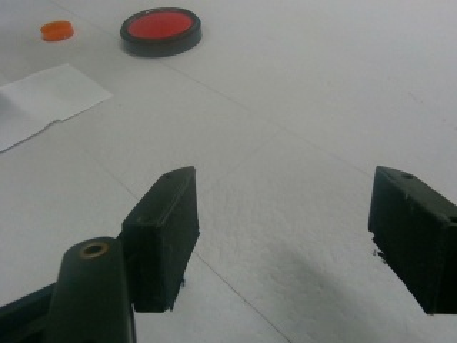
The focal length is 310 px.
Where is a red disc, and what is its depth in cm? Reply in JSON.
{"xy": [159, 25], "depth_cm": 26.9}
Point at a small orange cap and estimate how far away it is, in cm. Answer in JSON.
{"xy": [57, 32], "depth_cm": 27.6}
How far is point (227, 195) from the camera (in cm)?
16.0
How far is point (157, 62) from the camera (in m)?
0.25
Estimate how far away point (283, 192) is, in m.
0.16
